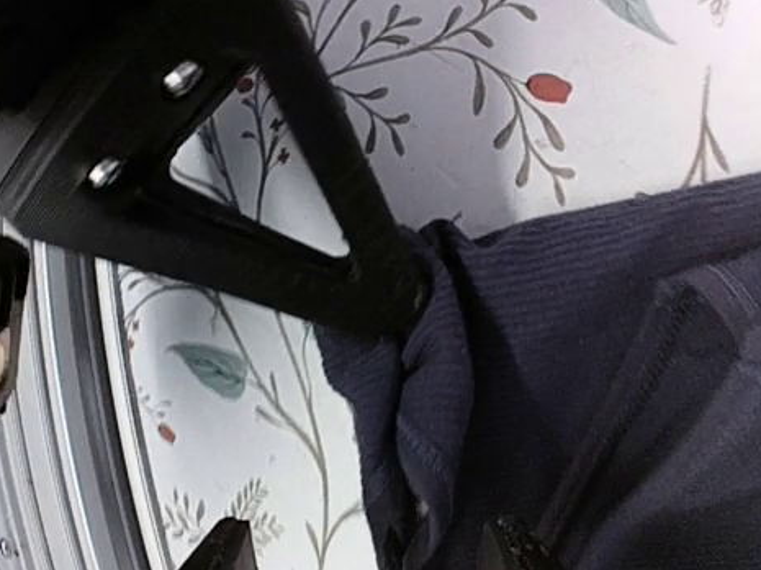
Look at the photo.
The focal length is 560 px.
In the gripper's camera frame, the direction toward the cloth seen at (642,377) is up.
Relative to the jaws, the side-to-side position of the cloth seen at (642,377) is 6.2 cm to the right.
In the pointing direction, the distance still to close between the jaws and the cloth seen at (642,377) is 2.6 cm.
